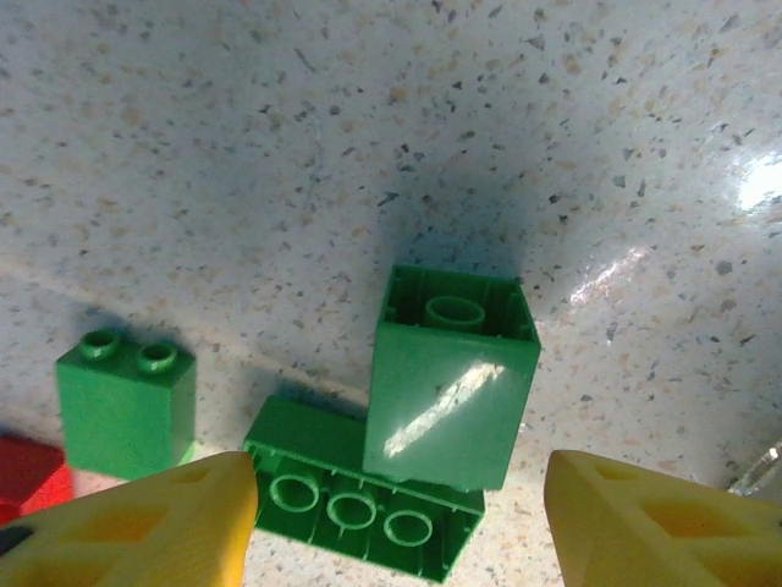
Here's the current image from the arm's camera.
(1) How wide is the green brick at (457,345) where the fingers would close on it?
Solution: approx. 0.031 m
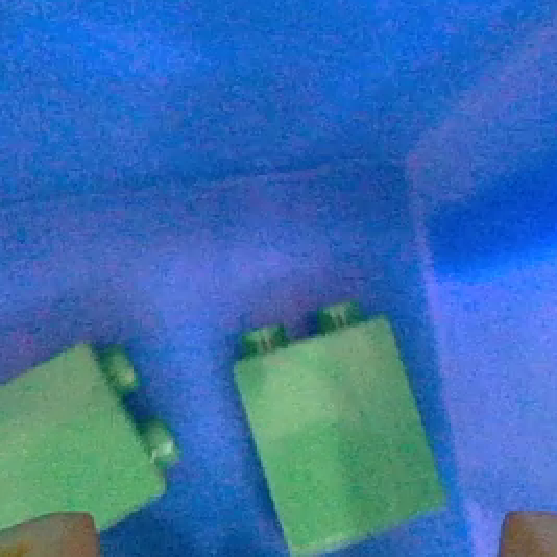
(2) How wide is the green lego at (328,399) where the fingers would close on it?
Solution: approx. 0.031 m
